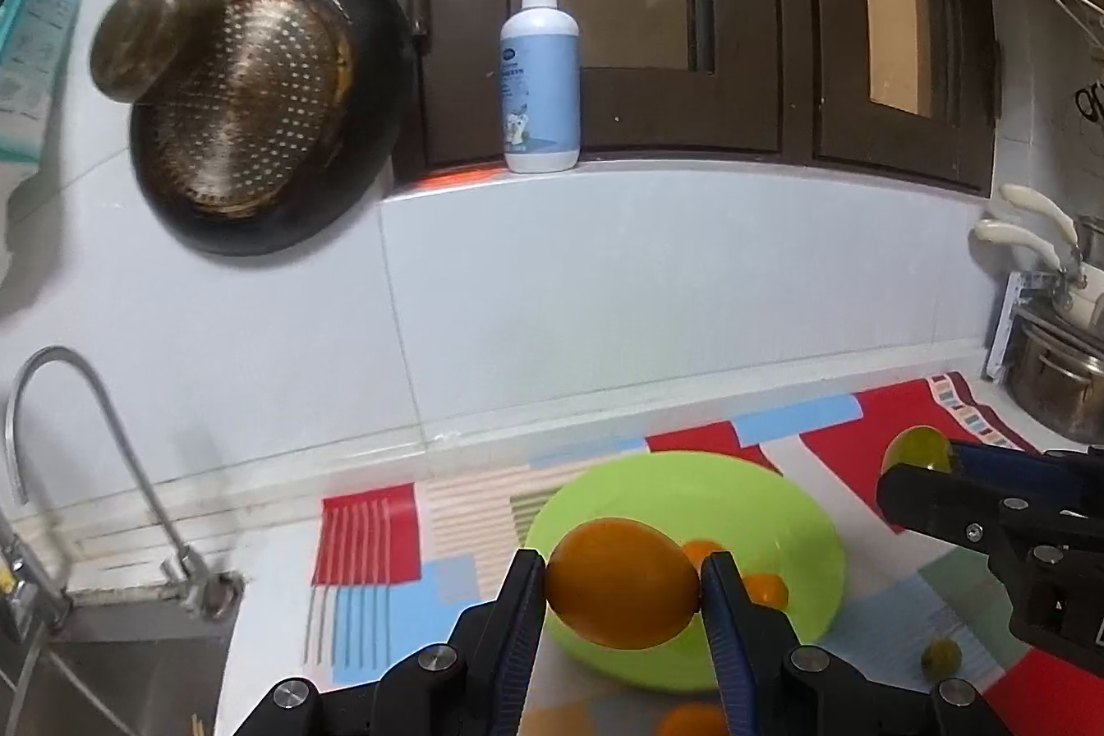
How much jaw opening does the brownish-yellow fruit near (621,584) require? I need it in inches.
1.4
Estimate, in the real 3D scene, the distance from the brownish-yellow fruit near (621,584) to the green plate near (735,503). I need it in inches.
11.4
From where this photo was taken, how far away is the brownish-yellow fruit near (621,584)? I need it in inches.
4.2
